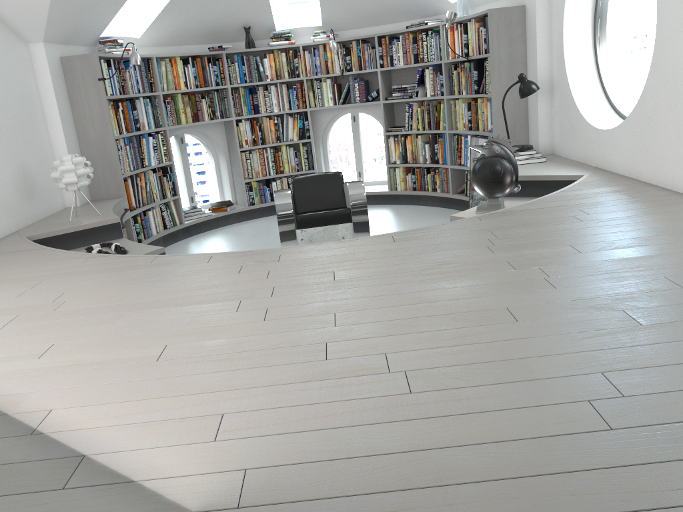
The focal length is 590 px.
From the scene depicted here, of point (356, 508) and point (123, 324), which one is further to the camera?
point (123, 324)

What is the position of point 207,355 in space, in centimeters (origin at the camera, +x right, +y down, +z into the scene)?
(-46, 40, 202)

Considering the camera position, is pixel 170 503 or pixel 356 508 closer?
pixel 356 508

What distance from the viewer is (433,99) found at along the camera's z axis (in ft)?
21.9

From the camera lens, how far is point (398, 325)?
210 centimetres

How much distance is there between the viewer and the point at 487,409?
5.00ft

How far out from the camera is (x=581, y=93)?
495 cm

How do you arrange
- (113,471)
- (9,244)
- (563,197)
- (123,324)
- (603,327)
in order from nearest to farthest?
(113,471) < (603,327) < (123,324) < (563,197) < (9,244)

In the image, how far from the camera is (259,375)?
1842 millimetres

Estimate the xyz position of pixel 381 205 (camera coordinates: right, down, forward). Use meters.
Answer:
(0.51, -0.42, 7.49)

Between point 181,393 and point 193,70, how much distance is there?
18.6 feet

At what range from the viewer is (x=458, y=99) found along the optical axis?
6.60 metres

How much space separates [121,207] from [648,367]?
502 centimetres

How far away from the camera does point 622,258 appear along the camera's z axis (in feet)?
8.28

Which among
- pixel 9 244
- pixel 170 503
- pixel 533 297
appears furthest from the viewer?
pixel 9 244

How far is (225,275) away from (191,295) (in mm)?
284

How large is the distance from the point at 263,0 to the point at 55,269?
14.8ft

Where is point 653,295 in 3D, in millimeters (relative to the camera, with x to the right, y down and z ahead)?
(1113, 205, 2106)

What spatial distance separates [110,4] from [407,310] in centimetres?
477

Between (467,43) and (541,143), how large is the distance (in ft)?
4.54

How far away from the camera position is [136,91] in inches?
242

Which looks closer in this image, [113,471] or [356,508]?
[356,508]

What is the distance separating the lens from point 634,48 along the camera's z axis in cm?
2619
